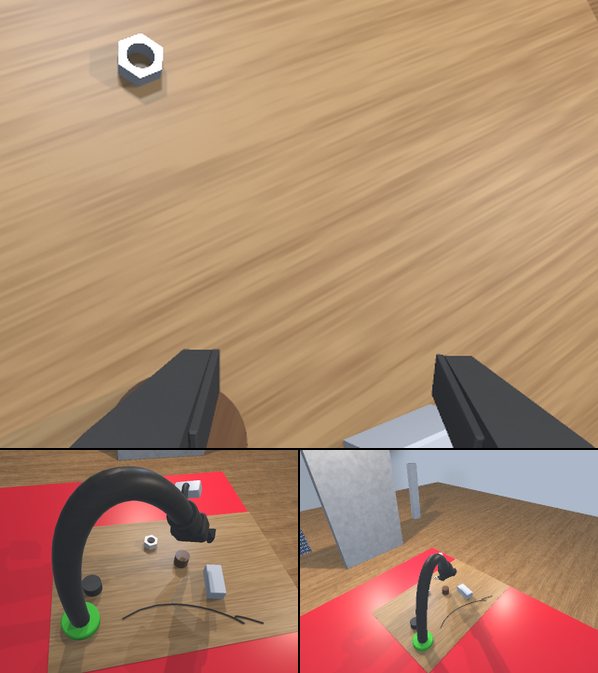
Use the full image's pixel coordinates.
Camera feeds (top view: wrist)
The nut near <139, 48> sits 8.5 inches from the camera.
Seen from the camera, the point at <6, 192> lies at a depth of 7.6 inches.
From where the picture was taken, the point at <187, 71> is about 8.8 inches away.
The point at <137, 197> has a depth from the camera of 8.2 inches.
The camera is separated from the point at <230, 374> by 8.2 inches.
